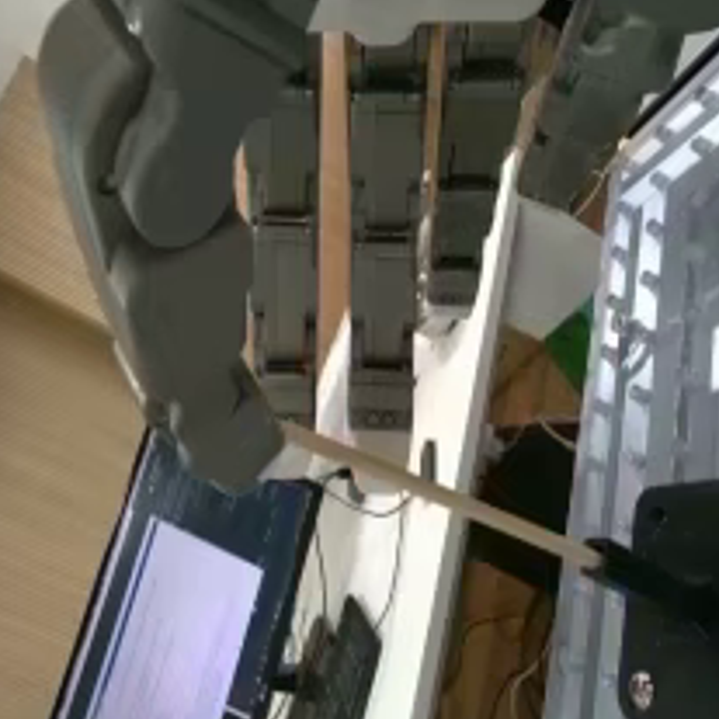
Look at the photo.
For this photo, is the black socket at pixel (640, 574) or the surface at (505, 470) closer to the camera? The black socket at pixel (640, 574).
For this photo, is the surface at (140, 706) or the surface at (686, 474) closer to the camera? The surface at (686, 474).
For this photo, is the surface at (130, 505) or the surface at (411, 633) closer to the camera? The surface at (411, 633).
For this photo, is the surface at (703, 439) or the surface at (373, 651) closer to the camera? The surface at (703, 439).
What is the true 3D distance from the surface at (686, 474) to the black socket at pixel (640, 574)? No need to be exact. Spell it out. Seven centimetres.
